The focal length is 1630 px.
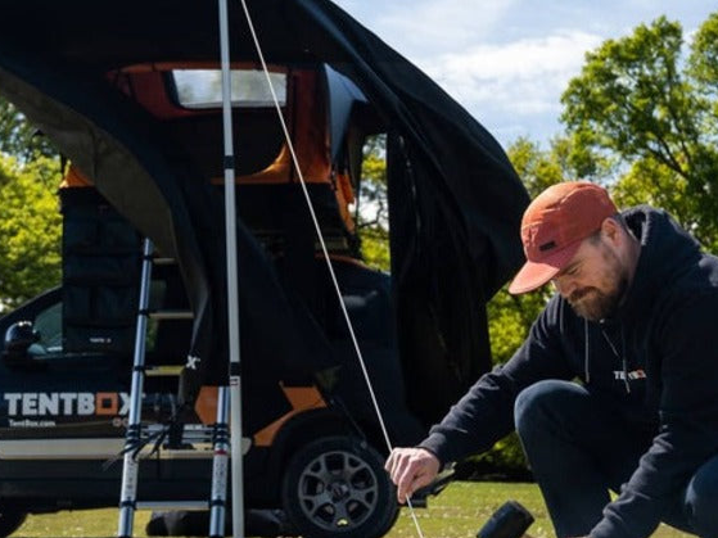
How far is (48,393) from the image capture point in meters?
10.9

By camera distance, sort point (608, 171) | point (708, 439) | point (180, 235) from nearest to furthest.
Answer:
1. point (708, 439)
2. point (180, 235)
3. point (608, 171)

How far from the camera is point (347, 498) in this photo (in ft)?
34.3

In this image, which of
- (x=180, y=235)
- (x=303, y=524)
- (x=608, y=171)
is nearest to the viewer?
(x=180, y=235)

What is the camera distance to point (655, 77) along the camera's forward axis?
44.2 m

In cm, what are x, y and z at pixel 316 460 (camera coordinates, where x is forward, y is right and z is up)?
(1042, -27, -123)

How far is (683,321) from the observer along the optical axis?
4664 millimetres

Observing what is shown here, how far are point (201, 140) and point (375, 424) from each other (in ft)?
7.10

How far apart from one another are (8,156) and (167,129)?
43.4 m

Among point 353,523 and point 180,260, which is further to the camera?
point 353,523

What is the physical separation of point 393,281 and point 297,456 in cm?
201

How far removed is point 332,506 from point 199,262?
9.22 feet

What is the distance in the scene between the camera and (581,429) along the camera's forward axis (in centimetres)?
540

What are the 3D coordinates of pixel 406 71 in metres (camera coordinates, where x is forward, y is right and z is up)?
(8.60, 0.25, 1.04)

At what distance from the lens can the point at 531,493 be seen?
22239 mm

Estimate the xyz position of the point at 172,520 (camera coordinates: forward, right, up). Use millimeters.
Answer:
(11772, -1354, -1831)

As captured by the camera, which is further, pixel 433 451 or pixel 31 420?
pixel 31 420

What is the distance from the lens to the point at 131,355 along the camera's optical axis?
10.8 m

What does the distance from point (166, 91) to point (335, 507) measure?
288 centimetres

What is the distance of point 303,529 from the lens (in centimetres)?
1038

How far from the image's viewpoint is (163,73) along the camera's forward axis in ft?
33.7

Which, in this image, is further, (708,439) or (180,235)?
(180,235)

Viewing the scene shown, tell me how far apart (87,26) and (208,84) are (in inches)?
49.5
